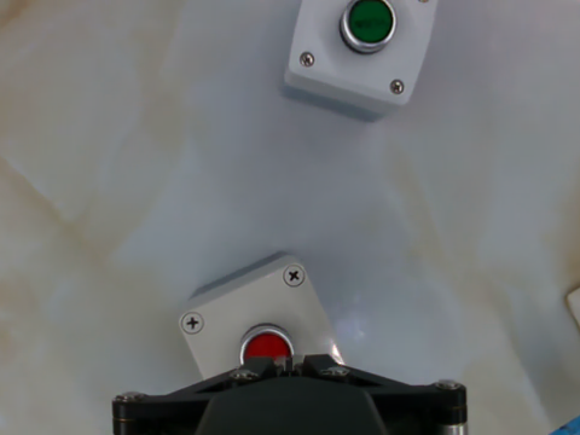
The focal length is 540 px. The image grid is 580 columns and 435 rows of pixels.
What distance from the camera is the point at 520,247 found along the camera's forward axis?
39.5 cm

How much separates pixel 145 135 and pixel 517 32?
0.270 m

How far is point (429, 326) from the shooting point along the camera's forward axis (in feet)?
1.284

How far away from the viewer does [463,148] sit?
1.276 feet

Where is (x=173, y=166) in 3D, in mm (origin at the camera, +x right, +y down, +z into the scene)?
(-79, -35, 373)

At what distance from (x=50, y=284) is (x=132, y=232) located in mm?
64

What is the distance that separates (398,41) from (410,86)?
0.025 meters

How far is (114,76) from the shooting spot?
0.368 m

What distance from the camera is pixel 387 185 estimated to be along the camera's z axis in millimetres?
386

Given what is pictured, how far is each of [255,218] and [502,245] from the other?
0.587 feet

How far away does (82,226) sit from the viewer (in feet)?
1.212

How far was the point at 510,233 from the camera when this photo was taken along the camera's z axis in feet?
1.292

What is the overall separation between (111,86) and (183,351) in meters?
0.186

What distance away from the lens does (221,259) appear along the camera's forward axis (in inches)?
14.86

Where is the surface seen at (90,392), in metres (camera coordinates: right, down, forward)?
(-0.136, 0.119, 0.373)

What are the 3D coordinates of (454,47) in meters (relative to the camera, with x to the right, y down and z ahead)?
(0.116, -0.119, 0.386)

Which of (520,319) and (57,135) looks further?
(520,319)

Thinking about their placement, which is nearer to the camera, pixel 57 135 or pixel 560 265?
pixel 57 135

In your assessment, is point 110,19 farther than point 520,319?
No

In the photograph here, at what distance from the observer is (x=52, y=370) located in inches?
14.58

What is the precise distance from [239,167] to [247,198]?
22 mm
